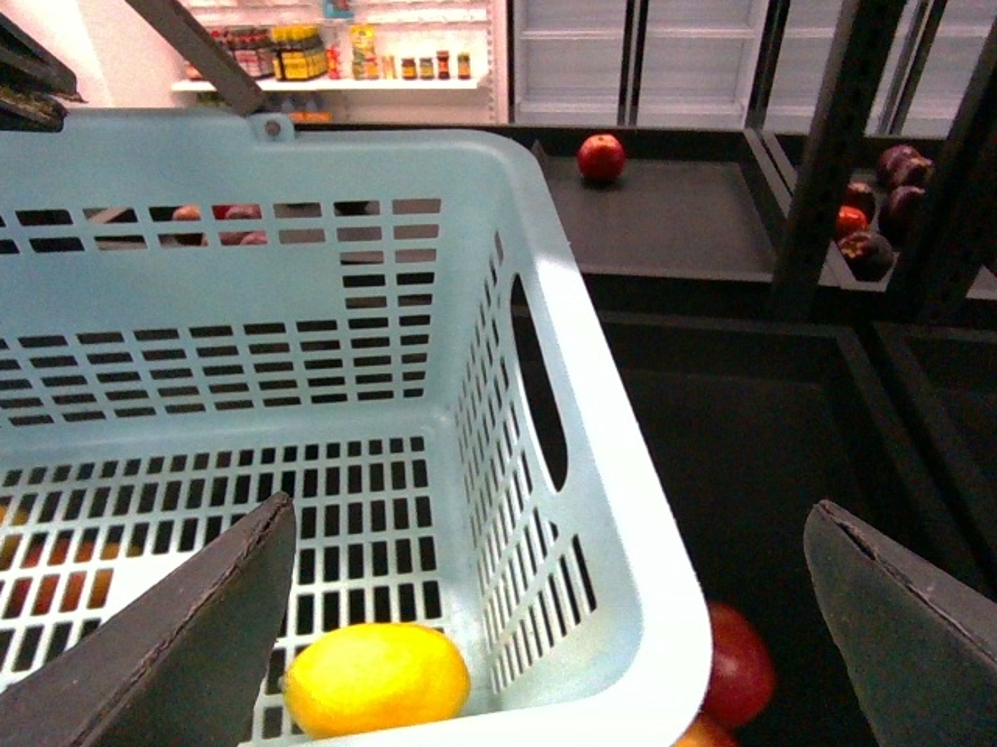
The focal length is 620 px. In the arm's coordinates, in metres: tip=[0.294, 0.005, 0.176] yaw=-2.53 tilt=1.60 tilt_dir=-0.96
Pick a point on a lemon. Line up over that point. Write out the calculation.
Lemon: at (376, 679)
Where the gripper would land: (545, 736)
Error right in the picture ≈ -0.064 m
Error up in the picture ≈ 0.089 m
Picture right, in the arm's axes = (cos(yaw), sin(yaw)) = (cos(-2.53), sin(-2.53)) = (-0.819, -0.574)
Picture up, in the arm's axes = (-sin(yaw), cos(yaw)) = (0.574, -0.819)
Move = error right · picture right + error up · picture up = -0.064 · (-0.819, -0.574) + 0.089 · (0.574, -0.819) = (0.104, -0.036) m
Target = tip + move = (0.294, 0.005) + (0.104, -0.036) = (0.398, -0.031) m
Distance to move = √(0.104² + (-0.036)²) = 0.110 m
Lined up to begin with (within 0.02 m)? 0.110 ≥ 0.02, so no
